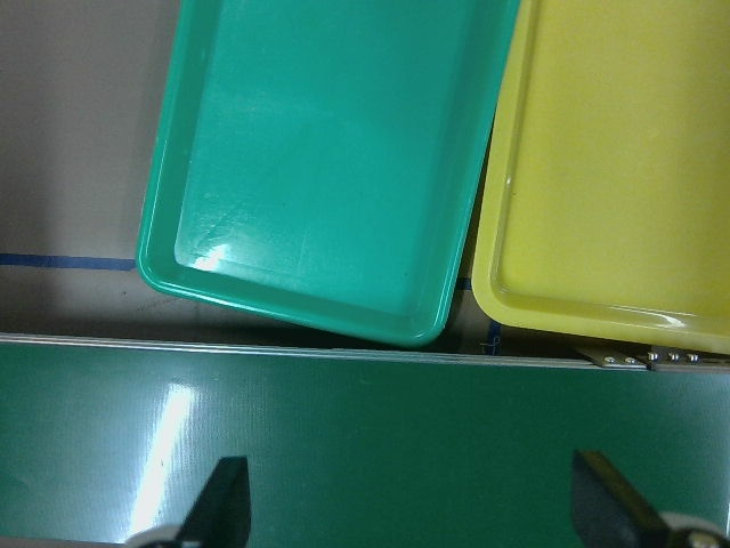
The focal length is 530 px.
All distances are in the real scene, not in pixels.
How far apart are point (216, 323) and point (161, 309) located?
1.89 inches

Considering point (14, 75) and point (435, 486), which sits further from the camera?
point (14, 75)

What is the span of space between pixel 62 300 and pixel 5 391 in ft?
0.305

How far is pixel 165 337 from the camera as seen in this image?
1.480 ft

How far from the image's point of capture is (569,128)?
422 mm

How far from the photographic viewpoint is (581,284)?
0.432 m

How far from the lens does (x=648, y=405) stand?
1.223 feet

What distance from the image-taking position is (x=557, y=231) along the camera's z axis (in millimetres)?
429

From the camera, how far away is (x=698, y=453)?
37.4 cm

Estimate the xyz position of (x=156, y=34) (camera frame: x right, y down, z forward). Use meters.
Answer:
(-0.172, -0.195, 0.431)

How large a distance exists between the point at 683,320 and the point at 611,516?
365 millimetres

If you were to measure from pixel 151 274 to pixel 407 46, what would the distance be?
0.273 m

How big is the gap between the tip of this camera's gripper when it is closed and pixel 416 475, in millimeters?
237

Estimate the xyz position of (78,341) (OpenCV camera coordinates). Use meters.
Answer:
(-0.208, 0.049, 0.382)

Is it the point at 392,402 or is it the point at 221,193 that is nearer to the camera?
the point at 392,402

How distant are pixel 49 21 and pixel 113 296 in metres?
0.233

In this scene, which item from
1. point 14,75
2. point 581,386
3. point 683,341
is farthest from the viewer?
point 14,75

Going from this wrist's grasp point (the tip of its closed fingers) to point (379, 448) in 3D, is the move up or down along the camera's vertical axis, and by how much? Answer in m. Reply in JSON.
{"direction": "down", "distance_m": 0.067}

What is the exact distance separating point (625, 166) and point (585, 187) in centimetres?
3.6

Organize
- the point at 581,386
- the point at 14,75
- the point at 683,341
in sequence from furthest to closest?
the point at 14,75 > the point at 683,341 > the point at 581,386

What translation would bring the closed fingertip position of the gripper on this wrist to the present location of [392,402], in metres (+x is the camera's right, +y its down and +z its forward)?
(0.006, 0.034, 0.217)

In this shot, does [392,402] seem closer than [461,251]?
Yes

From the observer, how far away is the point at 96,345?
38.0 centimetres

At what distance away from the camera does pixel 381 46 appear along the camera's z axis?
423 mm

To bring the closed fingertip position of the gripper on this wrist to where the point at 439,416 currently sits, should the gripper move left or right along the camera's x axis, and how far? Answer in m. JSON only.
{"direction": "right", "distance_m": 0.040}

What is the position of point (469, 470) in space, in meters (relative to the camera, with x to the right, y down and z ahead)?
(0.073, 0.140, 0.379)

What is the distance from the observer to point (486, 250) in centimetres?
40.8
